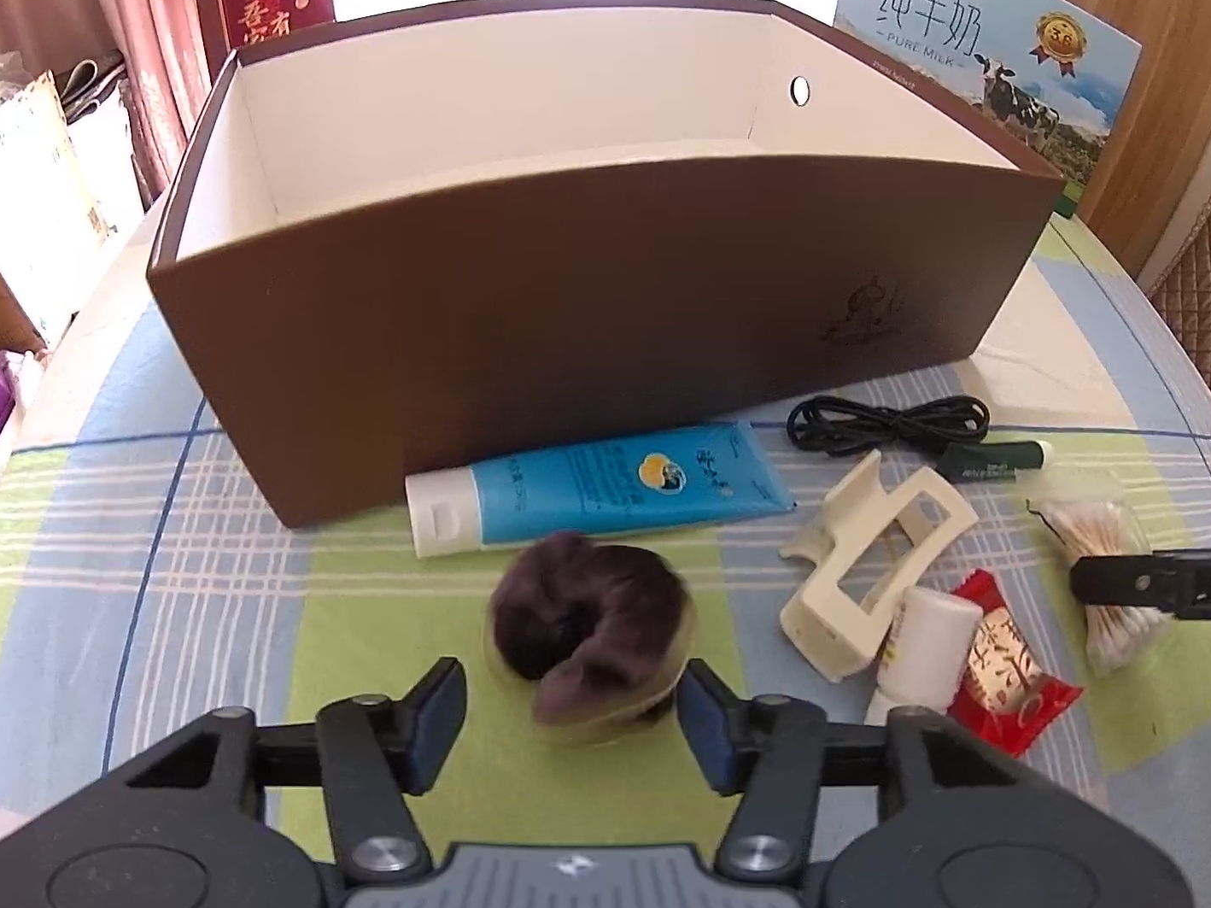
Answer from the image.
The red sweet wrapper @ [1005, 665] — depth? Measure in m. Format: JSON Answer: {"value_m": 0.167}
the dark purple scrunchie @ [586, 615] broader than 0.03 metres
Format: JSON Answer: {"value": true}
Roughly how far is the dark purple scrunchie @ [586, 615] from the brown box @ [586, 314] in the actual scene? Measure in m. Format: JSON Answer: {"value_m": 0.088}
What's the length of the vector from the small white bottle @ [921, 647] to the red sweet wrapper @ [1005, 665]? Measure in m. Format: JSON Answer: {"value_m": 0.040}
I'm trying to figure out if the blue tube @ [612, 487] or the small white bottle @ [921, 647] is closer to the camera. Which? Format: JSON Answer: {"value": "small white bottle"}
